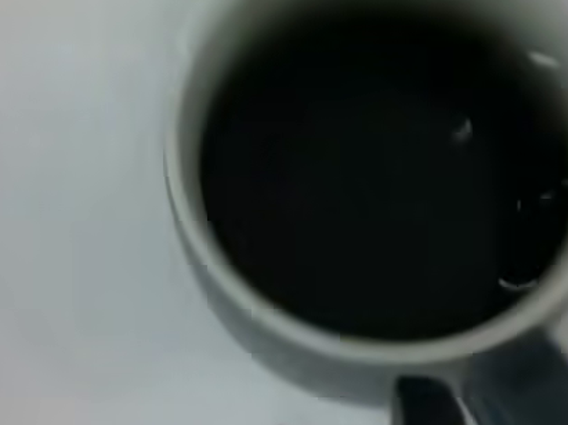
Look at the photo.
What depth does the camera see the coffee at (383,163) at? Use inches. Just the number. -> 9.8
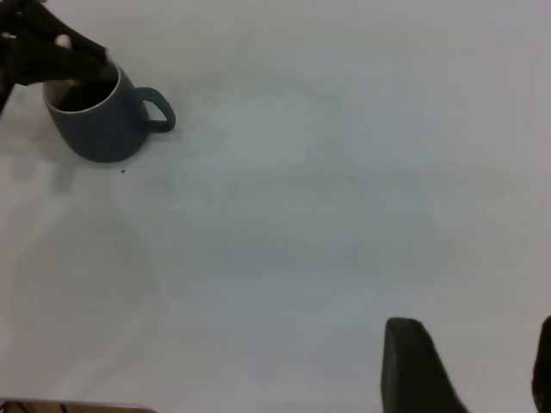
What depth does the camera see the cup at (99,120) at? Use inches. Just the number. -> 21.4
